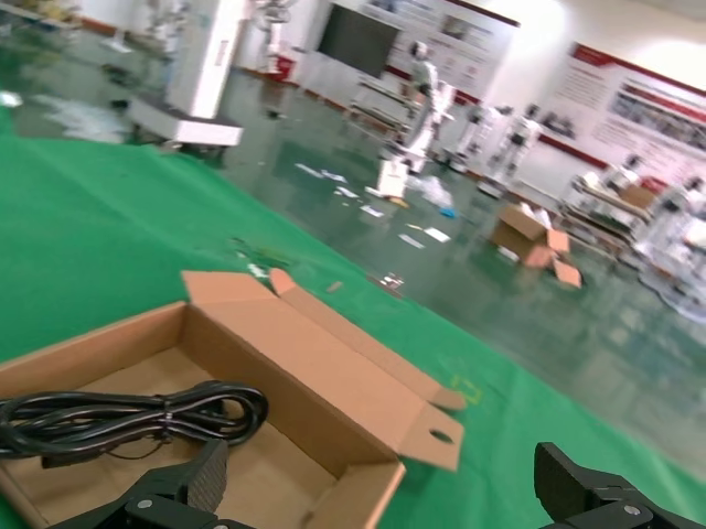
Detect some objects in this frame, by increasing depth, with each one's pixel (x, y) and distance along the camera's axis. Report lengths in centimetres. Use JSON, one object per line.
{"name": "black coiled cable", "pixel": [62, 429], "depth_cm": 23.1}
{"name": "open cardboard box", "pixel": [344, 408], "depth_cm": 36.0}
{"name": "open cardboard box", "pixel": [535, 245], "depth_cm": 368.9}
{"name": "white robot", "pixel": [674, 207], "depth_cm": 456.5}
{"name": "white wall poster", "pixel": [606, 108], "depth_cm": 491.2}
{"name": "white robot", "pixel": [406, 157], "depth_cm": 513.1}
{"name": "white robot", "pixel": [522, 135], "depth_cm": 519.1}
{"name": "white wall poster", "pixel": [468, 43], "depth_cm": 526.3}
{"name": "white robot", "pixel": [481, 119], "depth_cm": 536.3}
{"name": "black display screen", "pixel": [351, 38], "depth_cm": 543.9}

